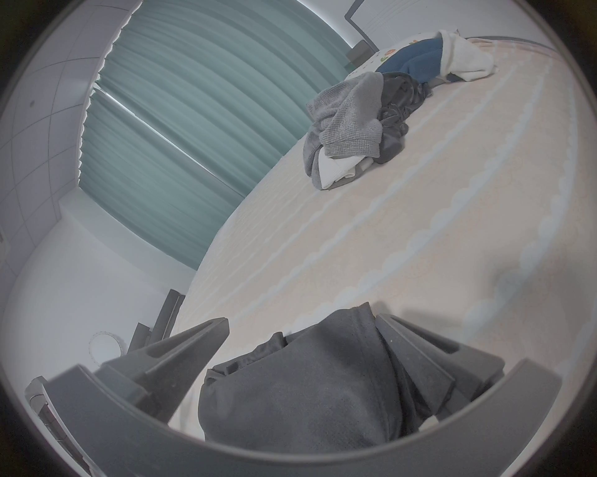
Input: What depth would a depth sensor at the camera report for the surface at (303,99)?
Output: 1.082 meters
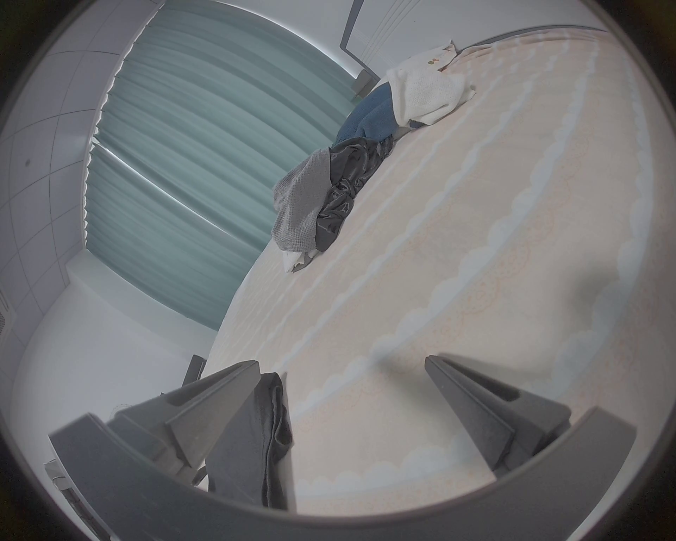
Input: What depth would a depth sensor at the camera report for the surface at (422,273)?
Output: 0.129 meters
